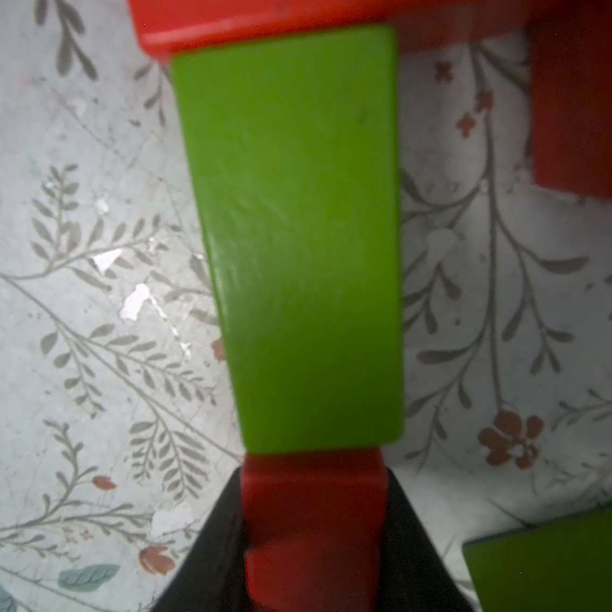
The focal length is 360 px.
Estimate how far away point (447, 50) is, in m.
0.07
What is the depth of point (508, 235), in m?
0.08
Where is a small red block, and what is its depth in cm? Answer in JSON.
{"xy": [314, 487], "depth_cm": 6.8}
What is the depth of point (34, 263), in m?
0.09
